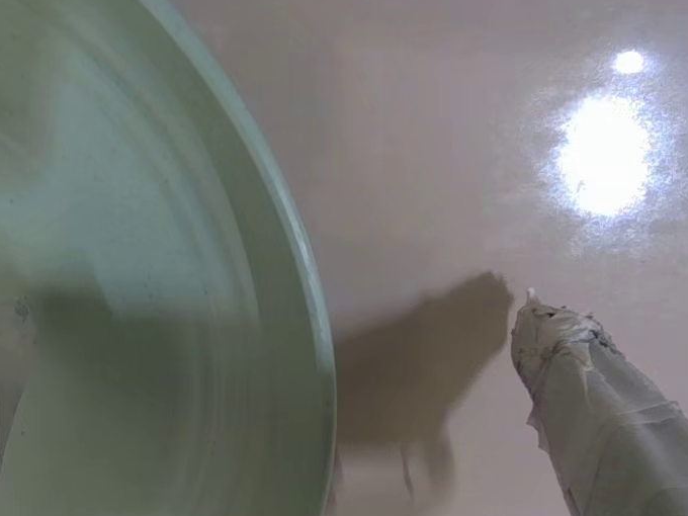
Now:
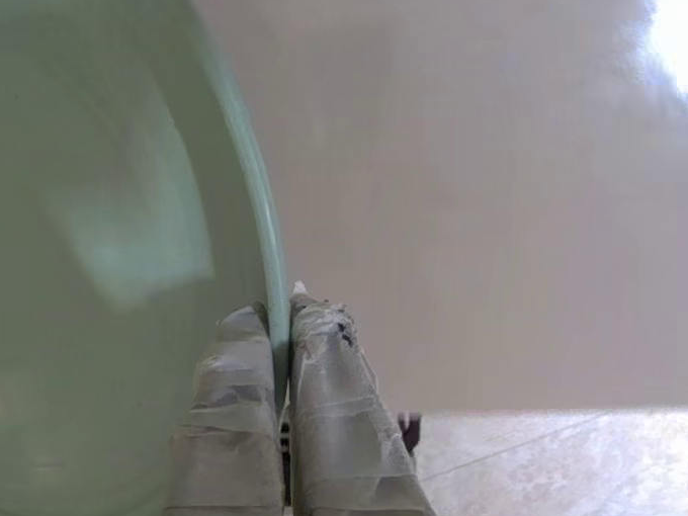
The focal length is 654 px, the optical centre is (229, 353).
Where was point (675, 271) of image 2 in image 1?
out of view
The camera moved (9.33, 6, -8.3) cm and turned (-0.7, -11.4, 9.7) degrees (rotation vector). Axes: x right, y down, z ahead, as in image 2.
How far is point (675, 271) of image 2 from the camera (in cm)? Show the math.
Match in image 1: out of view, so can't triangulate
Depth by eye ≈ 19.4 cm
